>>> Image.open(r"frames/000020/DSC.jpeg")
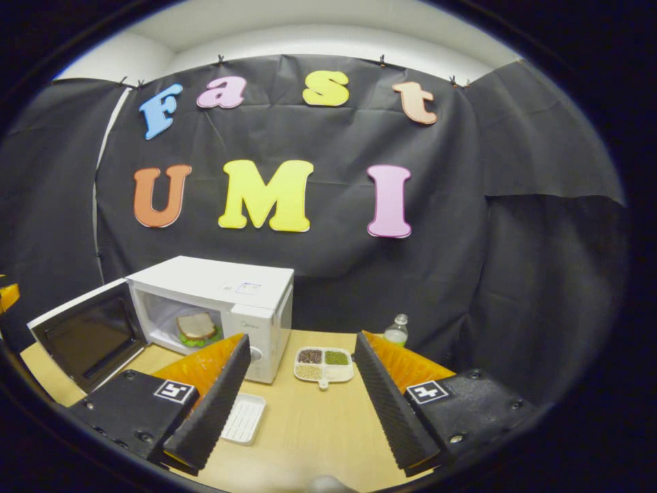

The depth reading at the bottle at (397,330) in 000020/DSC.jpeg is 18.5 in.
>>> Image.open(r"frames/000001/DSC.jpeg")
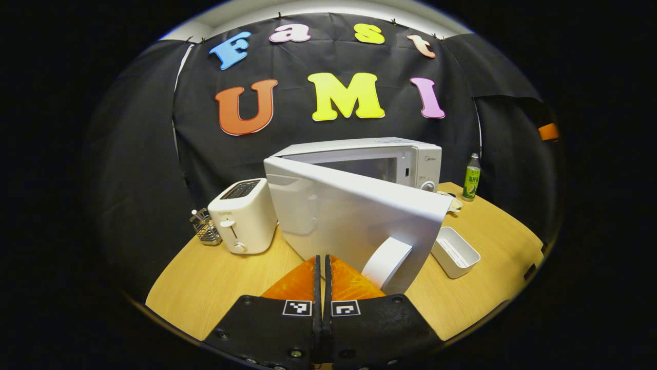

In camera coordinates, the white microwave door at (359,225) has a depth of 5.7 in.
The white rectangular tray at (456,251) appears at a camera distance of 10.4 in.
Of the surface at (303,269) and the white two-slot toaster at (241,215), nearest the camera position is the surface at (303,269).
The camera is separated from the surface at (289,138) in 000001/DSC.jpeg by 25.6 in.
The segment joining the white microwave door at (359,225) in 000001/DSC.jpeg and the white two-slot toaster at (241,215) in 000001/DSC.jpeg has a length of 10.2 in.
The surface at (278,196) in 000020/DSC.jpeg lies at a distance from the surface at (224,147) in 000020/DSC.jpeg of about 13.5 in.
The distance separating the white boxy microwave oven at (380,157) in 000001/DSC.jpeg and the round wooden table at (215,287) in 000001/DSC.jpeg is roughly 19.1 in.
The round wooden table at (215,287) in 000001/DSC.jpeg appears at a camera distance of 8.7 in.
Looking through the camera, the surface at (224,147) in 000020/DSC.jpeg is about 29.8 in away.
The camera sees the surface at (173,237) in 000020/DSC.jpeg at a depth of 31.2 in.
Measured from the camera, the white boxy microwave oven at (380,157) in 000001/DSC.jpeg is 13.3 in away.
